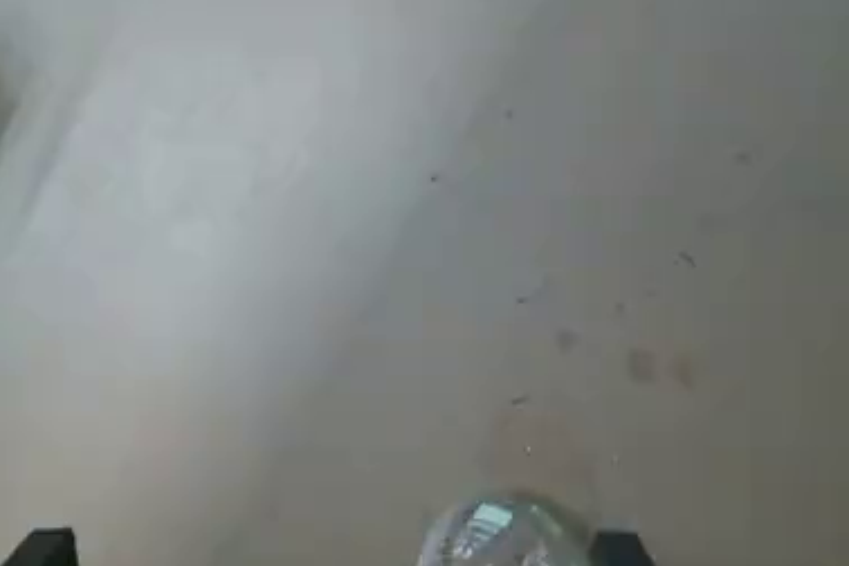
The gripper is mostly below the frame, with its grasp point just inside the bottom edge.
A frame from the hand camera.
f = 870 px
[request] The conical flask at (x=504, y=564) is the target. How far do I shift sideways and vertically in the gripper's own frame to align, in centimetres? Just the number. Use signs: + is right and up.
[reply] 7.1, -16.4
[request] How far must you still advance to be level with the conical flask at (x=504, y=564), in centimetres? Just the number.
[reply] 30.6
